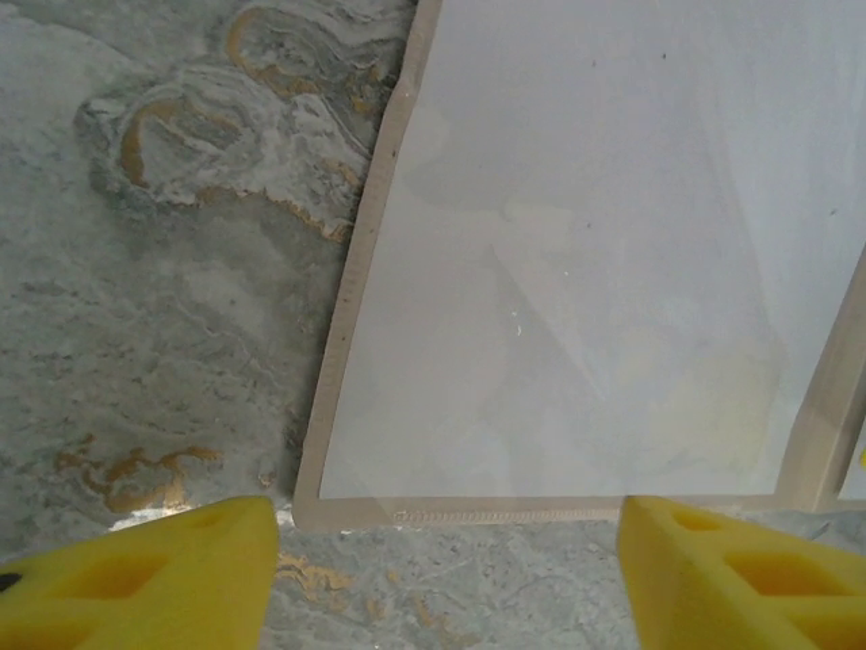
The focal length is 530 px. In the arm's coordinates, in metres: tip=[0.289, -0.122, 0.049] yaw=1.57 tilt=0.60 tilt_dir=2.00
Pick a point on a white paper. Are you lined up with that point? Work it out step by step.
White paper: at (624, 236)
Going straight down, the gripper lands at: (367, 452)
Gap right in the image ~ 0.078 m
Gap up in the image ~ 0.047 m
Image right, in the arm's axes = (cos(yaw), sin(yaw)) = (cos(1.57), sin(1.57)) = (0.001, 1.000)
Image up, in the arm's axes = (-sin(yaw), cos(yaw)) = (-1.000, 0.001)
Move = gap right * image right + gap up * image up = 0.078 * (0.001, 1.000) + 0.047 * (-1.000, 0.001) = (-0.047, 0.078) m
Target = tip + move = (0.289, -0.122) + (-0.047, 0.078) = (0.242, -0.044) m
Length of the move = sqrt((-0.047)**2 + 0.078**2) = 0.091 m
Lined up (within 0.02 m)? 0.091 >= 0.02, so no
